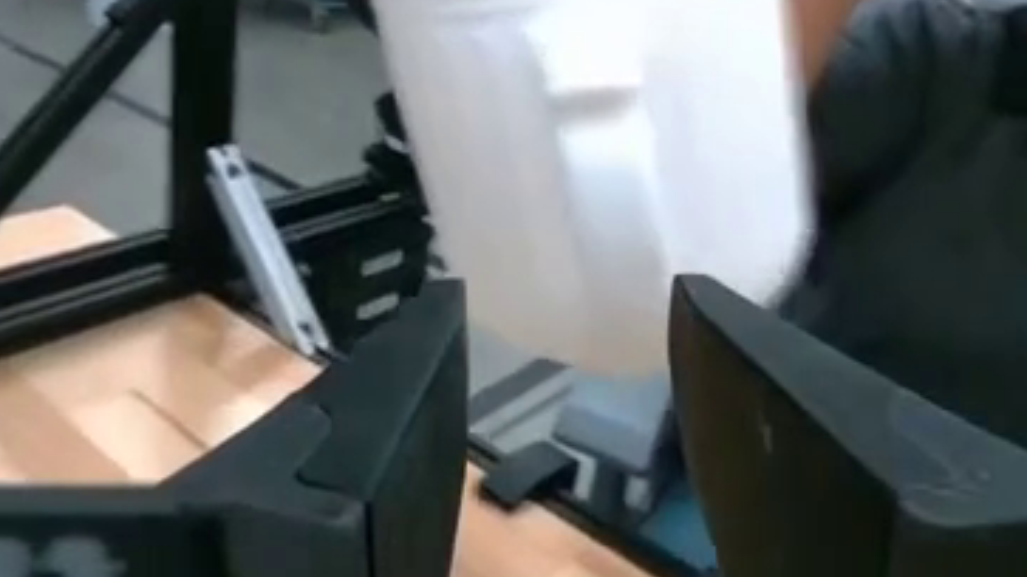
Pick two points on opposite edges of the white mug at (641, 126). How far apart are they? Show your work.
Real span ≈ 7.8 cm
Edges: (421, 177), (799, 90)
Span in pixels = √((799 − 421)² + (177 − 90)²) = 388 px
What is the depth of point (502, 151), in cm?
16.9
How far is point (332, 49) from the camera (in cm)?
456.3
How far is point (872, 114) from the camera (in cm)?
55.7
